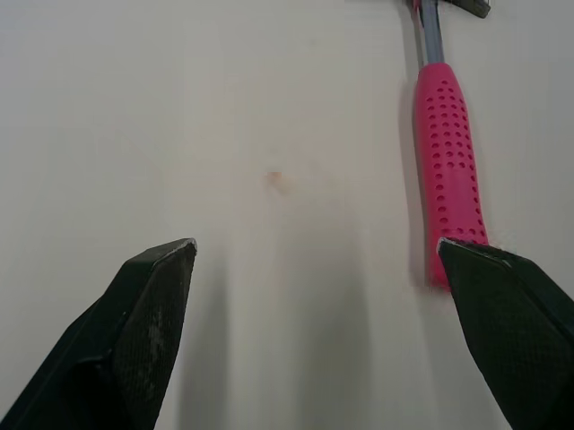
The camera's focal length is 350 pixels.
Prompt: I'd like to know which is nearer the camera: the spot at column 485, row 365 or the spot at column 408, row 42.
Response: The spot at column 485, row 365

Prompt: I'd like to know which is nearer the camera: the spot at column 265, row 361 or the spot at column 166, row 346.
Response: The spot at column 166, row 346

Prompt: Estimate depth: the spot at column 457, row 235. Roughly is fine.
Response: 5 inches

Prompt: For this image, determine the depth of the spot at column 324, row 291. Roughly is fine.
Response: 5 inches

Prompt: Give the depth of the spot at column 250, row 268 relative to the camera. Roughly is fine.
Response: 5 inches

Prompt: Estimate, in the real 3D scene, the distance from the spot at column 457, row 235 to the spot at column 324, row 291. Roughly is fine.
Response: 2 inches

